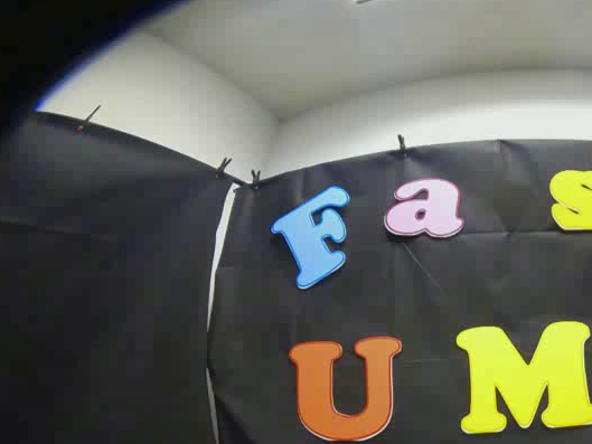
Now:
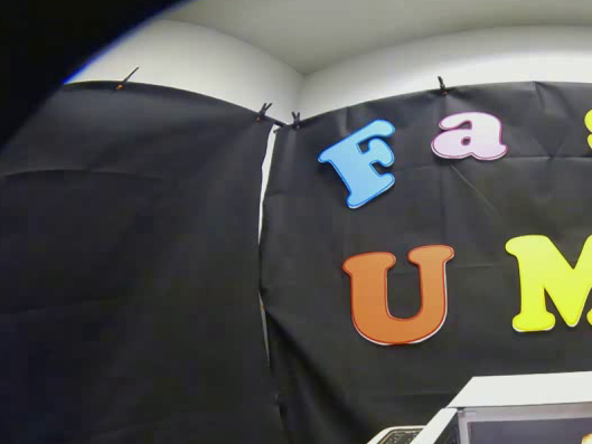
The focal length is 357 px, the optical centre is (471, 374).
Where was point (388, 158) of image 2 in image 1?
[341, 232]
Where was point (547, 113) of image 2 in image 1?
[510, 179]
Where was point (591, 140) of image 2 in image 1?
[555, 210]
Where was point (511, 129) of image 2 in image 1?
[470, 199]
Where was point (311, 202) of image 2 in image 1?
[262, 278]
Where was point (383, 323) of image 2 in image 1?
[328, 418]
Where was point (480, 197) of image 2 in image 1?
[432, 281]
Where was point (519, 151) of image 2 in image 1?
[477, 226]
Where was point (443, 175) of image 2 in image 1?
[395, 254]
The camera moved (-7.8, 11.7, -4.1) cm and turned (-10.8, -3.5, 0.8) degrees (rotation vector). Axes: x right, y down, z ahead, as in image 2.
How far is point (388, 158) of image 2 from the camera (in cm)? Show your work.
Match in image 1: (341, 232)
Lens distortion: too large to triangulate
Depth by eye: about 84.2 cm
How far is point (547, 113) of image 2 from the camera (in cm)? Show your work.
Match in image 1: (510, 179)
Lens distortion: too large to triangulate
Depth by eye: about 79.4 cm
